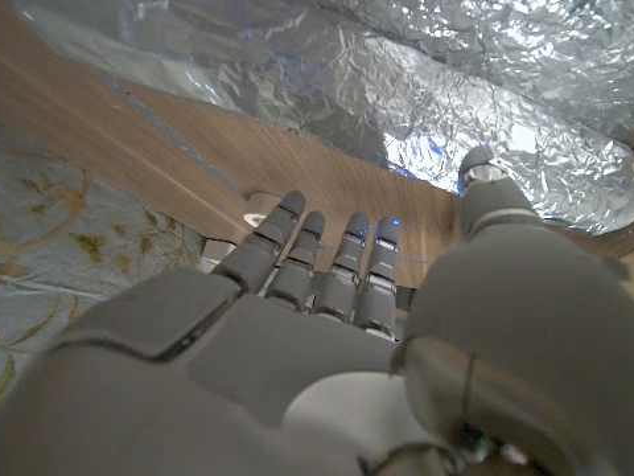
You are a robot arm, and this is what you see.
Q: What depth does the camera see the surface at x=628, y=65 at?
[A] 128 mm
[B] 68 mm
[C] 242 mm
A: A
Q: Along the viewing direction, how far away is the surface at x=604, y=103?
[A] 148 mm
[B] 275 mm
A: A
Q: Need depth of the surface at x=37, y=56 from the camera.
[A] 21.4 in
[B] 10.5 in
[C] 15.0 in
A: B
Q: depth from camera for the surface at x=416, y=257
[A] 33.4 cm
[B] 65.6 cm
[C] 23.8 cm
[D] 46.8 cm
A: D
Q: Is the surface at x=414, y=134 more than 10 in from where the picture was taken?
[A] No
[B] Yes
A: A
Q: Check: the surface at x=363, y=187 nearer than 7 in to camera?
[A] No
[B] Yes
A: A
